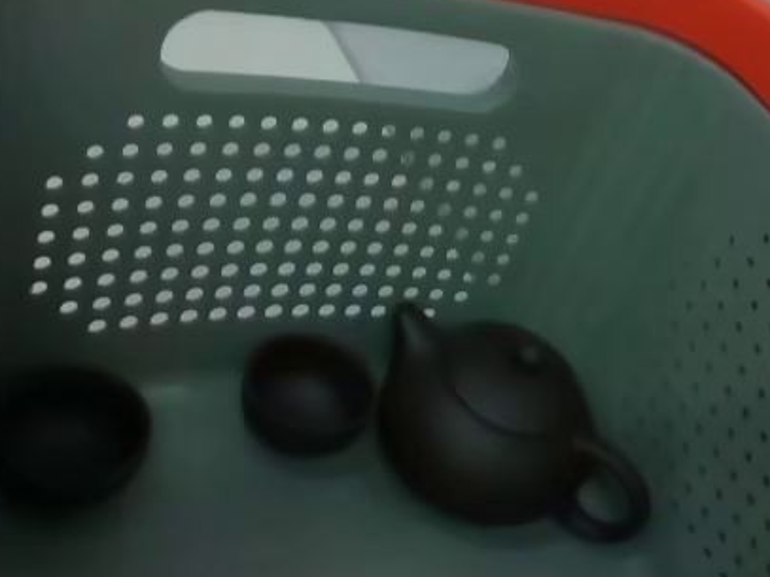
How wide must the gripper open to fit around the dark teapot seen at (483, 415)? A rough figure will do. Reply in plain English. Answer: About 9 centimetres across.
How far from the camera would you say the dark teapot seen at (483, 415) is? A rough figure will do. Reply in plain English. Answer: That's 39 centimetres.
